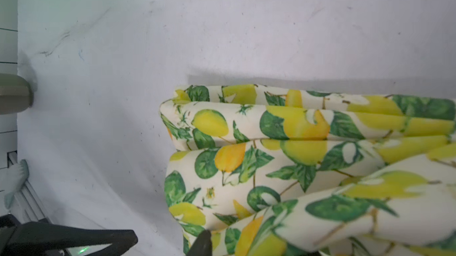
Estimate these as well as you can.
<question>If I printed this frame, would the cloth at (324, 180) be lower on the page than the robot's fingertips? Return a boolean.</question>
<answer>false</answer>
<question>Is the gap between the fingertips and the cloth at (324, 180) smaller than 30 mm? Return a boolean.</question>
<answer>false</answer>
